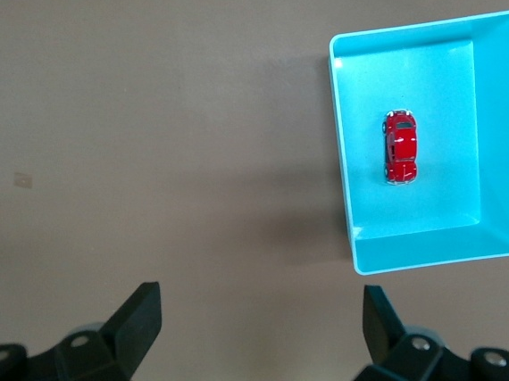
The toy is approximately 4 cm in width.
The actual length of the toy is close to 11 cm.
